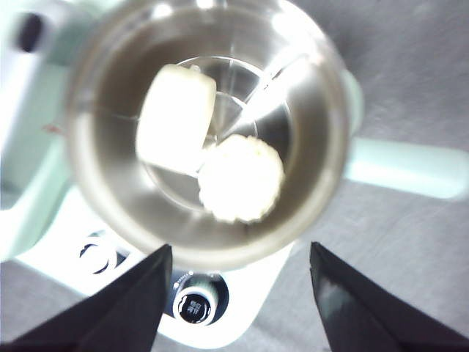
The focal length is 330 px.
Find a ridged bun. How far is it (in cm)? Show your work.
Location: (241, 178)
Opposite edges: (228, 222), (252, 137)
Size in pixels = √((252 − 228)² + (222 − 137)²) = 88 px
True size ≈ 5.4 cm
Depth = focal length × true size ÷ size in pixels = 330 × 5.4 ÷ 88 = 20.3 cm
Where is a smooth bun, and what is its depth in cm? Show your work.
Location: (174, 118)
Opposite edges: (161, 166), (189, 68)
Size in pixels = √((189 − 161)² + (166 − 68)²) = 102 px
True size ≈ 6.0 cm
Depth = focal length × true size ÷ size in pixels = 330 × 6.0 ÷ 102 = 19.4 cm
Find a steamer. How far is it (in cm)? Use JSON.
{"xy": [307, 204], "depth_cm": 18.1}
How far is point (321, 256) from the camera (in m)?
0.108
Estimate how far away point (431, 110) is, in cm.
31.3
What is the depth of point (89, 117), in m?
0.180
